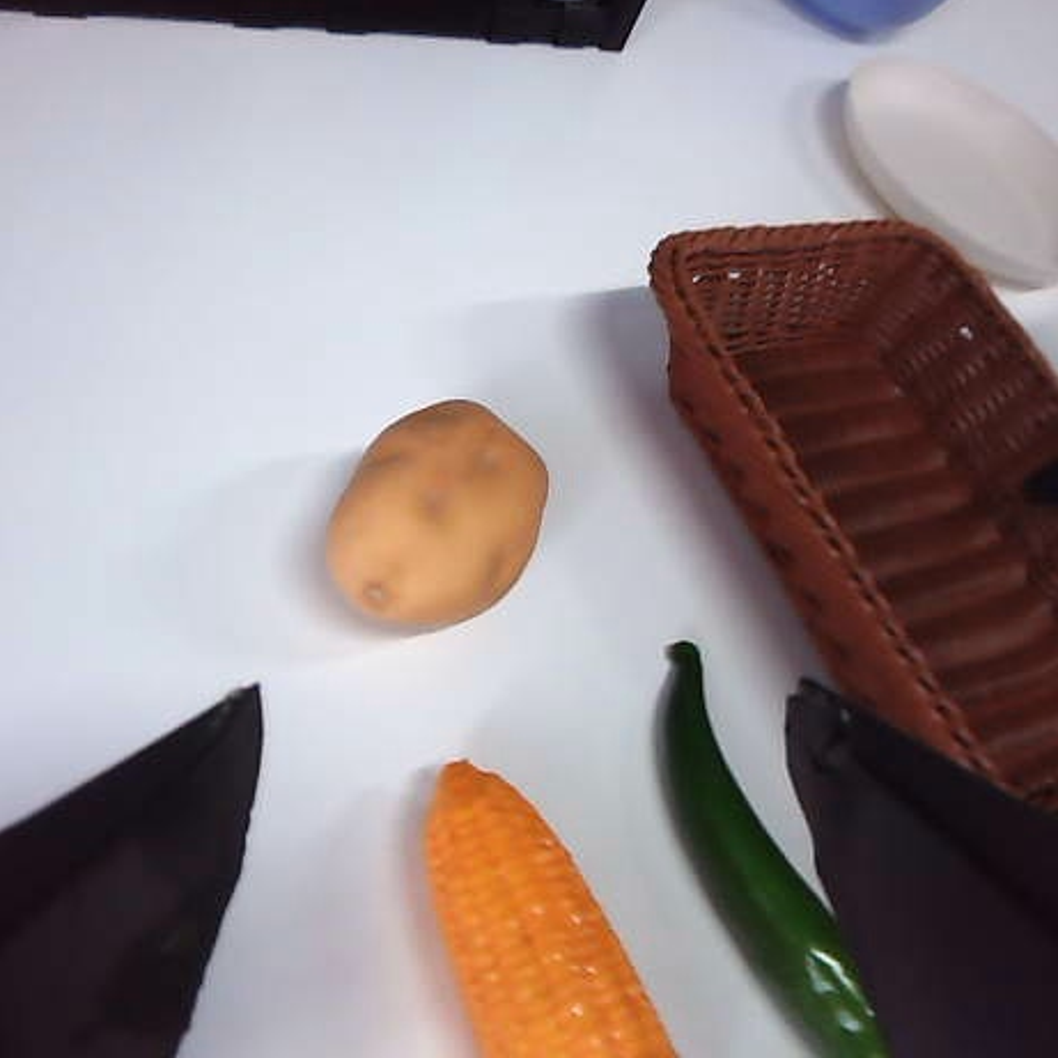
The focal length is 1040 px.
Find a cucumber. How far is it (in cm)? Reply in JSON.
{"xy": [749, 873], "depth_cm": 33.0}
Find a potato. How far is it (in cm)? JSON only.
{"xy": [434, 517], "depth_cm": 32.0}
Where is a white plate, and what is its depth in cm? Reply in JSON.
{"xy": [974, 164], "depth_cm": 71.5}
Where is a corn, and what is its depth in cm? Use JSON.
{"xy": [535, 930], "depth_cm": 26.9}
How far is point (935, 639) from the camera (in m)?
0.431
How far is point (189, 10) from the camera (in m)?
0.500
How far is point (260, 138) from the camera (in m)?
0.480
